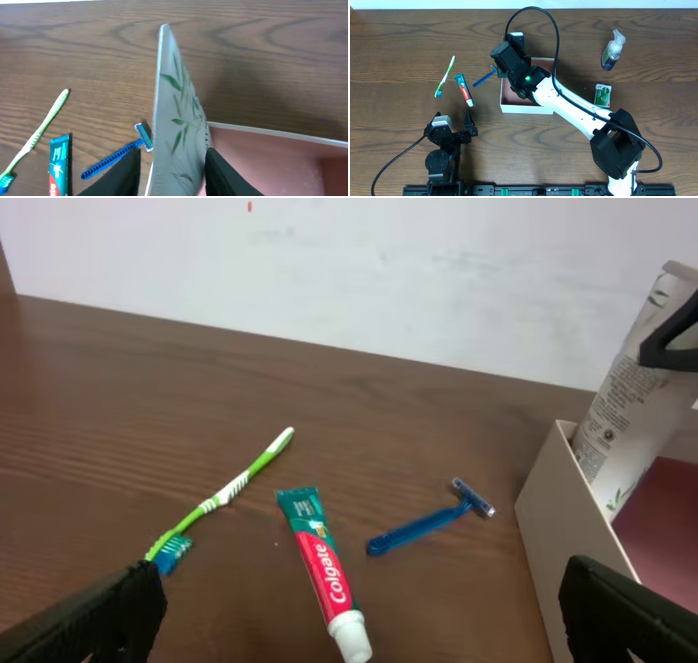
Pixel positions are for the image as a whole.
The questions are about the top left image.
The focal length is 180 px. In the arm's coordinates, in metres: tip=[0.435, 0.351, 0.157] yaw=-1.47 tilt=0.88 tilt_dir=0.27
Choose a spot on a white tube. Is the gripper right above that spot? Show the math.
White tube: at (174, 98)
Spot straight below the gripper: (172, 162)
Error right in the image ≈ 0.006 m
Error up in the image ≈ 0.024 m
Image right, in the arm's axes = (cos(yaw), sin(yaw)) = (cos(-1.47), sin(-1.47)) = (0.101, -0.995)
Image up, in the arm's axes = (-sin(yaw), cos(yaw)) = (0.995, 0.101)
Move = error right × image right + error up × image up = 0.006 × (0.101, -0.995) + 0.024 × (0.995, 0.101) = (0.024, -0.004) m
Goal = tip + move = (0.435, 0.351) + (0.024, -0.004) = (0.459, 0.347) m
Distance to move = √(0.024² + (-0.004)²) = 0.024 m
Lined up (within 0.02 m)? 0.024 ≥ 0.02, so no
